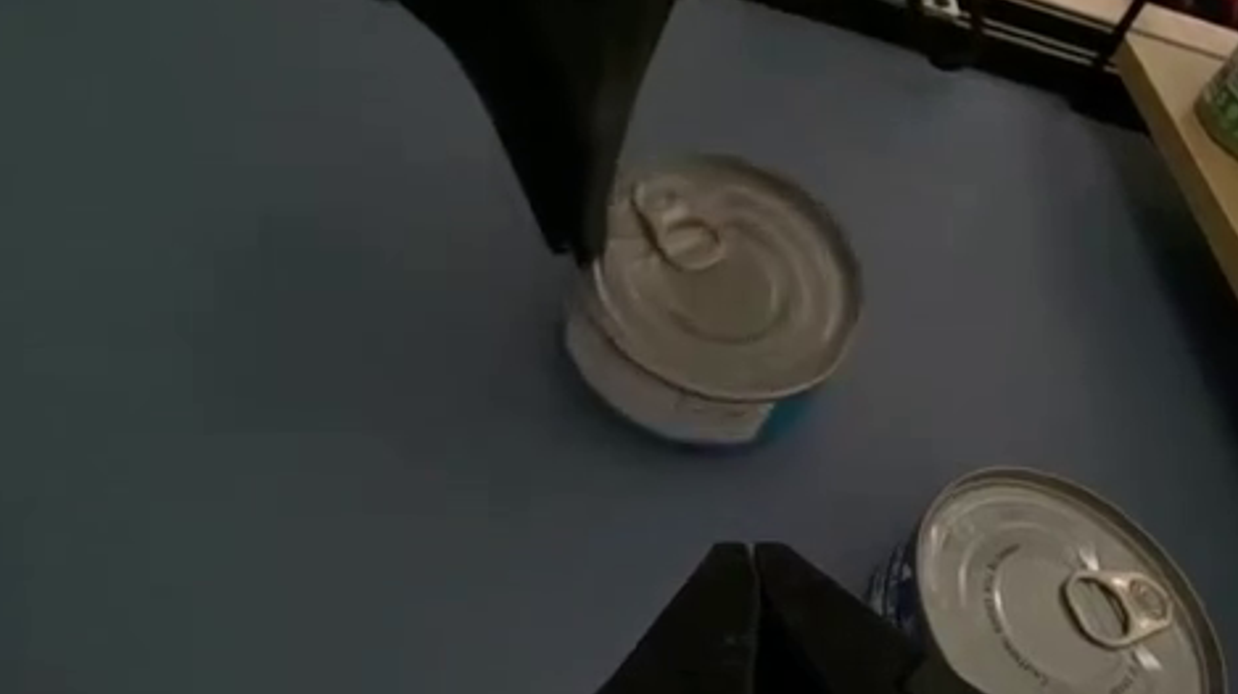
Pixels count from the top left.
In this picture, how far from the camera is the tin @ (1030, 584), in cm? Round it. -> About 22 centimetres.
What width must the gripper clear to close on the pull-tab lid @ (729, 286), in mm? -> I'd estimate 72 millimetres.
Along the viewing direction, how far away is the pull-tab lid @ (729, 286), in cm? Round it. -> I'd estimate 23 centimetres.
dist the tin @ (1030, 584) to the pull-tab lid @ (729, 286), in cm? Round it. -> Best guess: 11 centimetres.
